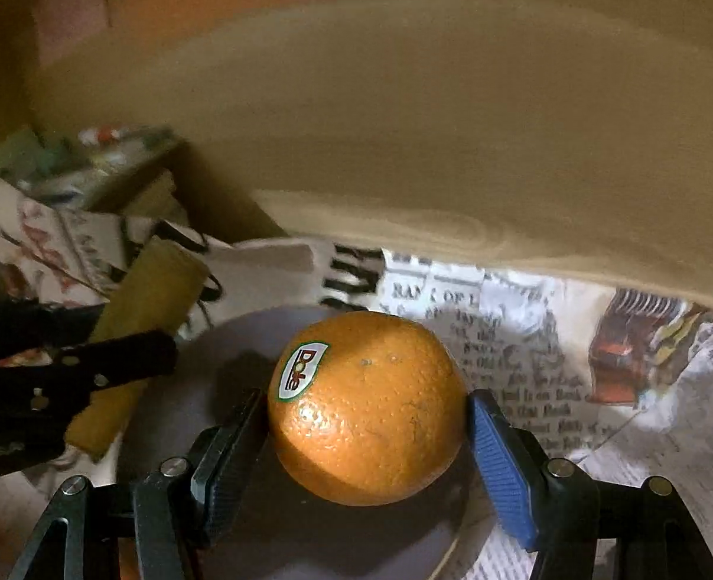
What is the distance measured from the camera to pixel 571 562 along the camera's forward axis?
4.2cm

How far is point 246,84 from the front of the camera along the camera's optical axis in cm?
20.7

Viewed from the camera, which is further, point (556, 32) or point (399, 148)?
point (399, 148)

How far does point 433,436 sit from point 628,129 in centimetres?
18.5

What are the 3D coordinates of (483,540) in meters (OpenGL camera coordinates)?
(0.060, -0.118, -0.136)

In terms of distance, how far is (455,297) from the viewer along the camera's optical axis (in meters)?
0.25

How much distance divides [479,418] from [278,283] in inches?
7.32

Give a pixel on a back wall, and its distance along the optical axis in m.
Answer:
(433,120), 0.188 m

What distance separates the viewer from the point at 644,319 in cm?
20.1

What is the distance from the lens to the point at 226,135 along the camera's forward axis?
241mm

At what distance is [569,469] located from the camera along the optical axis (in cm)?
6.6

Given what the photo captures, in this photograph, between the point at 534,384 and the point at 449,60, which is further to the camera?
the point at 534,384

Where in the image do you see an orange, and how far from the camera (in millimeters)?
(368,407), 94 millimeters

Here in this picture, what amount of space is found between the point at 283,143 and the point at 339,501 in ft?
0.71

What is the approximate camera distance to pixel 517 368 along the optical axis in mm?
212

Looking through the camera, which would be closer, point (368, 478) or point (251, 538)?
point (368, 478)

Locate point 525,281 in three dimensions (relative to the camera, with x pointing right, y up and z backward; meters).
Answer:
(0.114, 0.006, -0.229)

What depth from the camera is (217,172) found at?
0.27m

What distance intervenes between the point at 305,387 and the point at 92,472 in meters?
0.20
